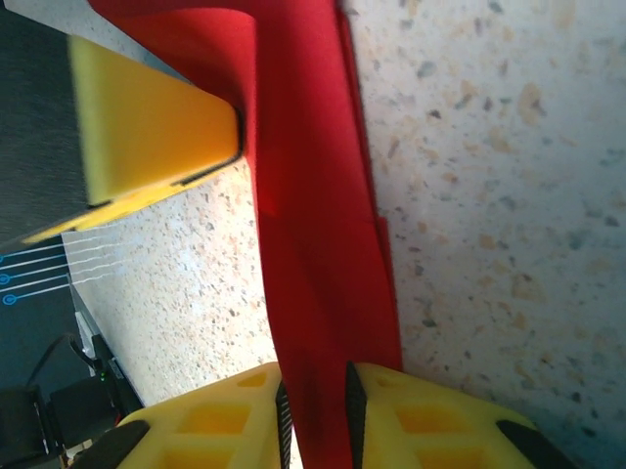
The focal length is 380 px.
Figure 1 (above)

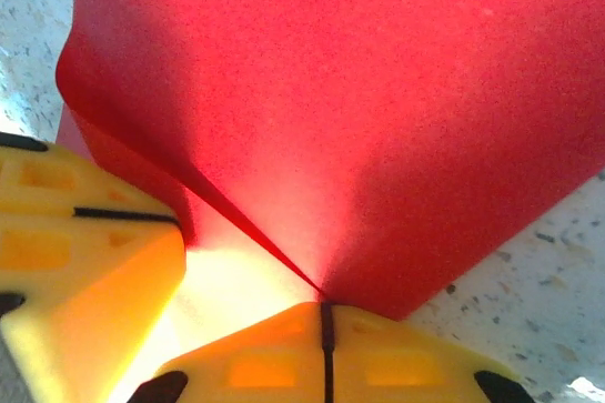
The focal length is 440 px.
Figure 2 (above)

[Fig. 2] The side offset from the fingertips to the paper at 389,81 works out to 0.8 cm right.
